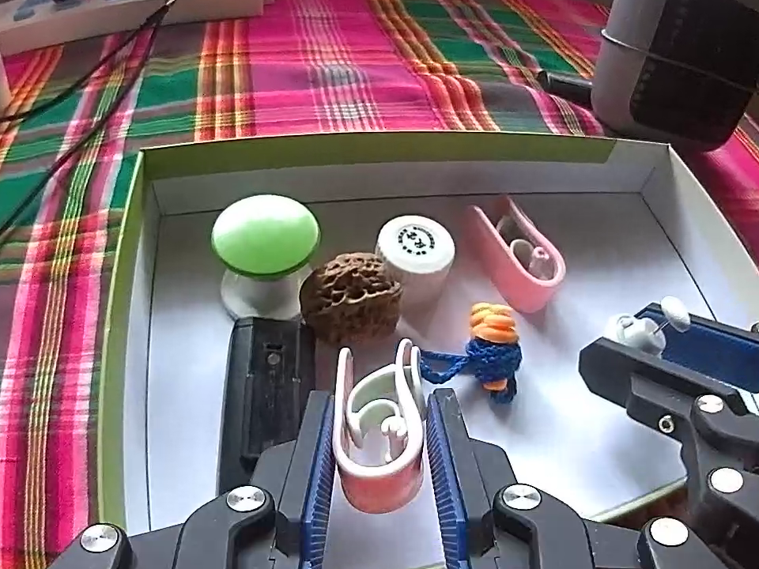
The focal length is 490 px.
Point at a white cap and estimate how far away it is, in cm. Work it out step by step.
Pixel: (417, 251)
Endpoints: (400, 217), (438, 291)
Apparent span = sqrt((438 - 400)**2 + (291 - 217)**2) = 83 px
Physical span ~ 2.9 cm
Distance = focal length * physical span / apparent span = 490 * 2.9 / 83 = 17.1 cm
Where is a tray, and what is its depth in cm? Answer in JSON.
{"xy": [637, 230], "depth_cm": 21.5}
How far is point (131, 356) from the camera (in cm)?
13.0
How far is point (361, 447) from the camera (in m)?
0.121
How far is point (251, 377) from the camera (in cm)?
12.5
